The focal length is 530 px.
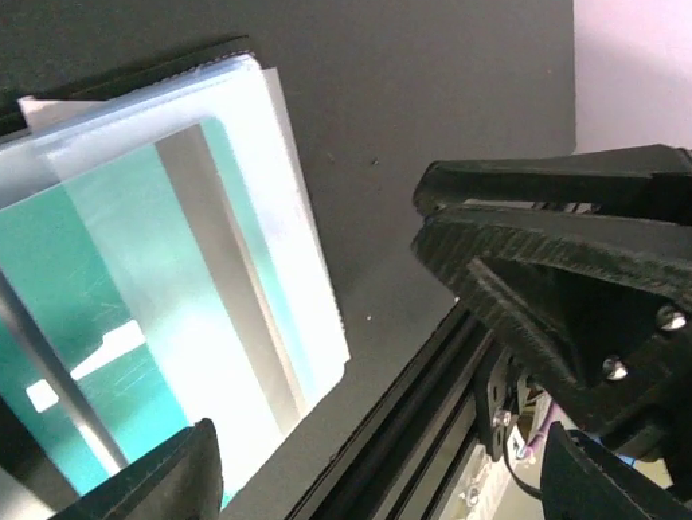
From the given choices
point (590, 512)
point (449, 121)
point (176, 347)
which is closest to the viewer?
point (590, 512)

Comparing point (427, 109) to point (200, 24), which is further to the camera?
point (427, 109)

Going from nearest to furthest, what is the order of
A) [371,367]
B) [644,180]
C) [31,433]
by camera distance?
[31,433] → [644,180] → [371,367]

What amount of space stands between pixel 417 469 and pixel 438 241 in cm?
15.9

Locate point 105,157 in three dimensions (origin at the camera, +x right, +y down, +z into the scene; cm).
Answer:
(-4.5, -1.9, 10.2)

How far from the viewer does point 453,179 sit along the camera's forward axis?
0.147 meters

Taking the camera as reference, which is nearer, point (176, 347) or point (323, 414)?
point (176, 347)

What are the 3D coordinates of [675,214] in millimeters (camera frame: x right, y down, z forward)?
(97, -13, 148)

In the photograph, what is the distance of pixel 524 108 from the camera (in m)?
0.370

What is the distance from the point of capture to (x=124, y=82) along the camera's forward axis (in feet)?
0.380

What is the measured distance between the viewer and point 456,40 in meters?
0.263

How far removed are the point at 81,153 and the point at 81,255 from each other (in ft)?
0.060

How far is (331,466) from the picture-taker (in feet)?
0.715

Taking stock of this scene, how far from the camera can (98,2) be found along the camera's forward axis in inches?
4.36

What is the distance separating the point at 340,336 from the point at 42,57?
0.390 feet

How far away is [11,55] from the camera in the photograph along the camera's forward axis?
0.322ft

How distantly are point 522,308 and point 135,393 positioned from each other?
98mm

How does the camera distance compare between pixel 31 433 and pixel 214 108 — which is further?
pixel 214 108

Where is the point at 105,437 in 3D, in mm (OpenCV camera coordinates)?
(-47, 34, 104)

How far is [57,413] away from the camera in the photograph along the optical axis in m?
0.097

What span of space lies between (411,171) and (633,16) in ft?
1.453

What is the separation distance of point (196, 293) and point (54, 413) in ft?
0.119

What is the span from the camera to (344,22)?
0.598ft
